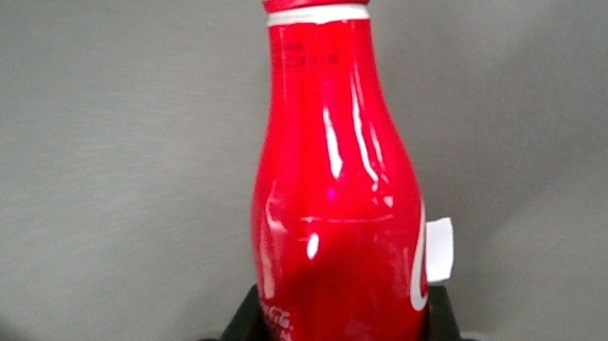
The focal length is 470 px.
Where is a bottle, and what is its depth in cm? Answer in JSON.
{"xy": [338, 219], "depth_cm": 10.8}
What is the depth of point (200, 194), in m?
0.20
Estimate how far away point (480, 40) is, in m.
0.19
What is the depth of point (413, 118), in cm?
19.6
